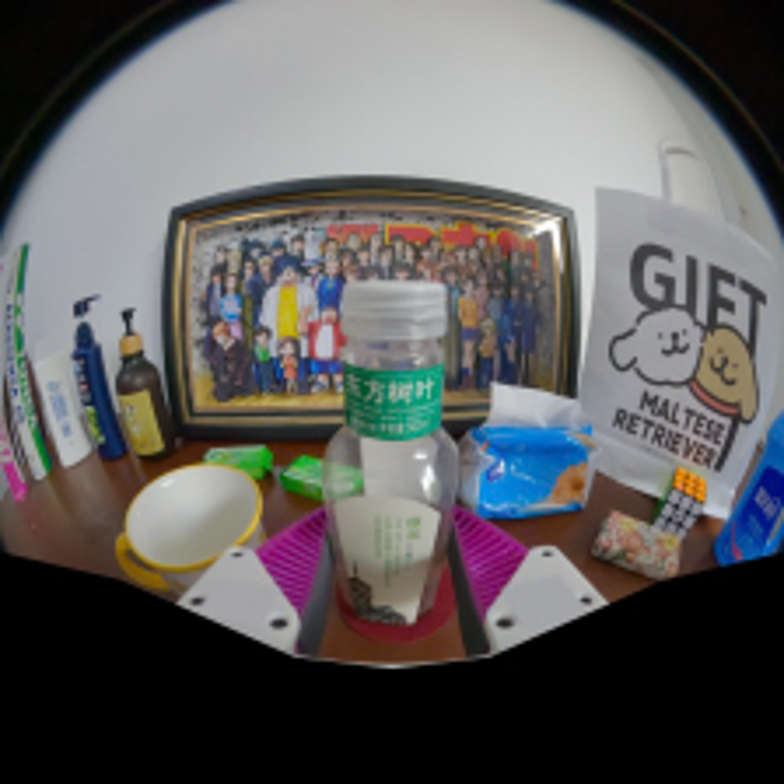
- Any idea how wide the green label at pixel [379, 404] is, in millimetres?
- 32 millimeters
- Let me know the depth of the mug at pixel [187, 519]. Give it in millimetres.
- 170 millimeters
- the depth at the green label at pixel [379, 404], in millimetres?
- 101 millimeters
